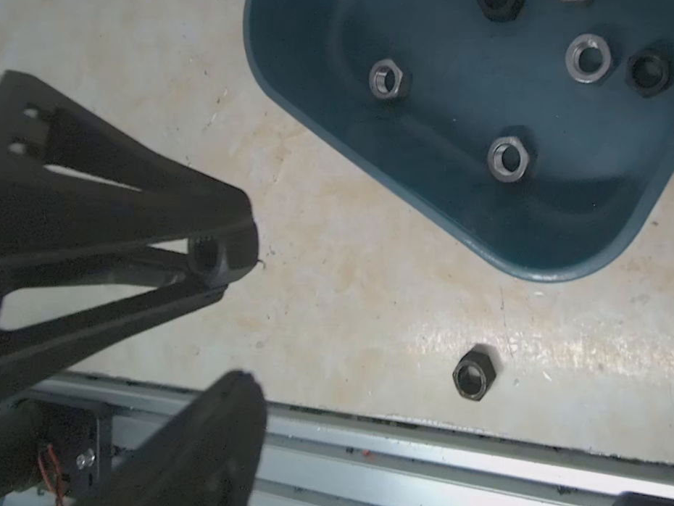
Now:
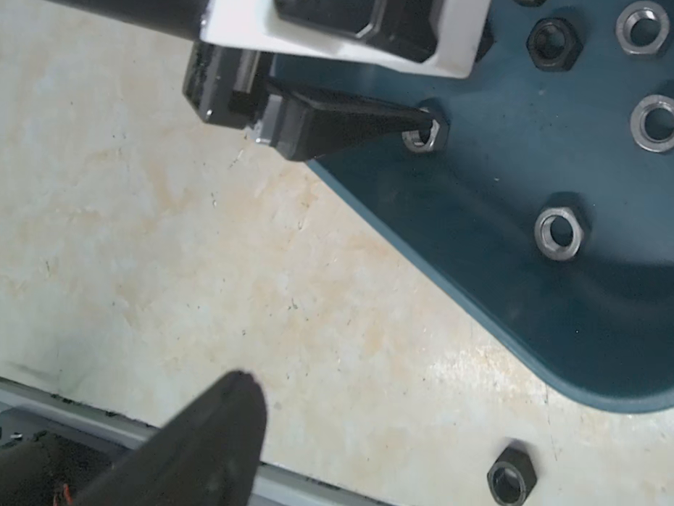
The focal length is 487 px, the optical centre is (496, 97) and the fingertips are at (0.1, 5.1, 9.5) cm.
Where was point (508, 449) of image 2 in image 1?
[470, 351]
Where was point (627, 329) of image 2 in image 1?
[566, 232]
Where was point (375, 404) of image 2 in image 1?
[351, 330]
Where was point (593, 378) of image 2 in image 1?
[535, 259]
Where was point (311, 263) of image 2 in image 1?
[286, 212]
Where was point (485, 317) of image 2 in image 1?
[446, 221]
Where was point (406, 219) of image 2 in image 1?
[376, 152]
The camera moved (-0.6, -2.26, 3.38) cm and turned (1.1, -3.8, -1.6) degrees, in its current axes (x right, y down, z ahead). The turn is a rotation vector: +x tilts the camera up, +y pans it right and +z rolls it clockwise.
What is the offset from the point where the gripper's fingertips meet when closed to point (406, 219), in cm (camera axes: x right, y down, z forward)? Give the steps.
Match in image 1: (376, 152)
Lens distortion: small
With the camera's turn undone = (376, 152) rotated by (-1.1, 3.8, 1.6) degrees = (408, 158)
Shift in y = 158 - 219 = -61 px
Pixels from centre = 158 - 97 = 61 px
Depth = (focal length · move down - pixels from centre · move ahead) / shift = (487 · (-2.26) - 61 · 3.38) / (-61) = (-1100.62 - 206.18) / (-61) = -1306.8 / (-61) = 21.4 cm
Right of the camera ≈ -4.0 cm
Down from the camera ≈ 5.0 cm
Offset = (right, down, depth) - fingertips = (-4.0, 5.0, 21.4) - (0.1, 5.1, 9.5) = (-4.1, -0.1, 11.9) cm
Would the fingertips close on that exact spot? no
